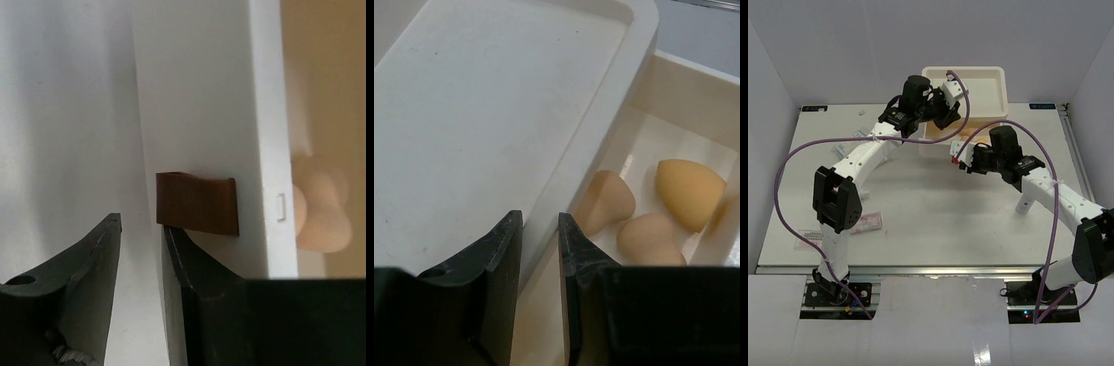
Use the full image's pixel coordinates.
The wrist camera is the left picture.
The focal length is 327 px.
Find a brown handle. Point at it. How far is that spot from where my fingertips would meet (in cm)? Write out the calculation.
Where the fingertips would meet: at (140, 220), depth ≈ 14.9 cm
Brown handle: at (197, 203), depth ≈ 11.7 cm
Forward = object depth − fingertip depth = 11.7 − 14.9 = -3.2 cm
Right of the fingertips ≈ 2.2 cm
Down from the fingertips ≈ -1.0 cm
Distance = √(forward² + right² + down²) = √((-3.2)² + 2.2² + (-1.0)²) = 4.0 cm
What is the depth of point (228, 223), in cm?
10.7
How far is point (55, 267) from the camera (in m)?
0.09
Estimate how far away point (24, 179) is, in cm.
27.5
